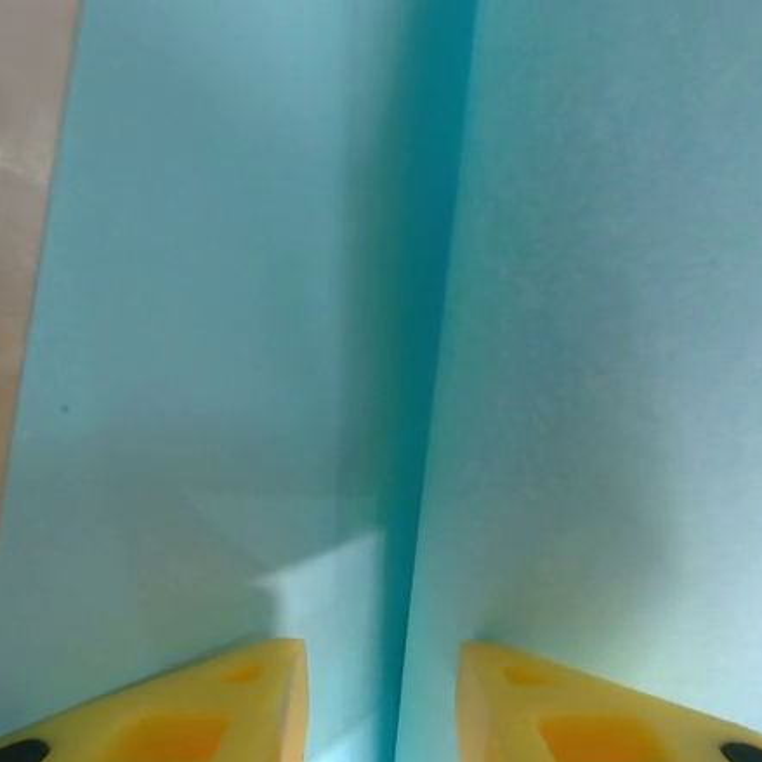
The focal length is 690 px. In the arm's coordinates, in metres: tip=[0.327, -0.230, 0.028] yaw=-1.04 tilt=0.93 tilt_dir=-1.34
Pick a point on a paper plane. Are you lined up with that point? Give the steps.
Paper plane: at (613, 348)
Spot straight below the gripper: (306, 618)
Offset right in the picture ≈ 0.040 m
Offset up in the picture ≈ 0.035 m
Picture right, in the arm's axes = (cos(yaw), sin(yaw)) = (cos(-1.04), sin(-1.04)) = (0.506, -0.862)
Picture up, in the arm's axes = (-sin(yaw), cos(yaw)) = (0.862, 0.506)
Move = offset right · picture right + offset up · picture up = 0.040 · (0.506, -0.862) + 0.035 · (0.862, 0.506) = (0.050, -0.017) m
New position = tip + move = (0.327, -0.230) + (0.050, -0.017) = (0.377, -0.247) m
Length of the move = √(0.050² + (-0.017)²) = 0.053 m
Lined up (within 0.02 m)? 0.053 ≥ 0.02, so no
